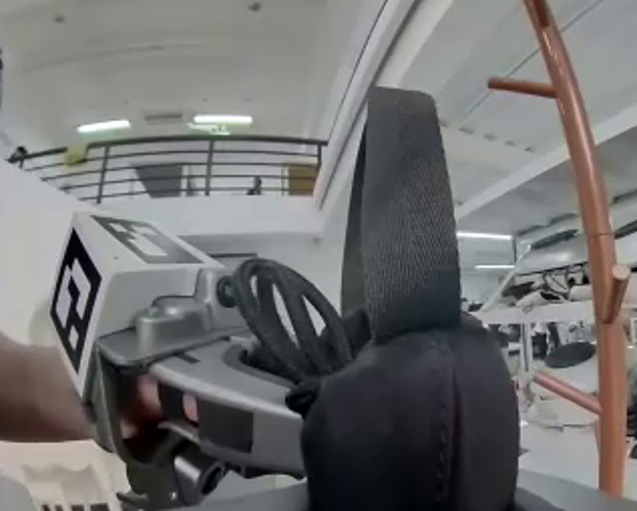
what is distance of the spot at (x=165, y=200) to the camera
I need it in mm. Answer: Its depth is about 4249 millimeters.
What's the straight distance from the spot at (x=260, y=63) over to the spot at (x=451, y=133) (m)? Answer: approx 3.367 meters
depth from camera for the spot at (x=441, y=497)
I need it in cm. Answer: The spot at (x=441, y=497) sits about 5.5 centimeters away.
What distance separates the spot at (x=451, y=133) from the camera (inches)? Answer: The depth is 93.0 inches.
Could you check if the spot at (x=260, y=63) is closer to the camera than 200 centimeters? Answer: No.
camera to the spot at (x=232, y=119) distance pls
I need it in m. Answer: 5.293 meters from the camera.
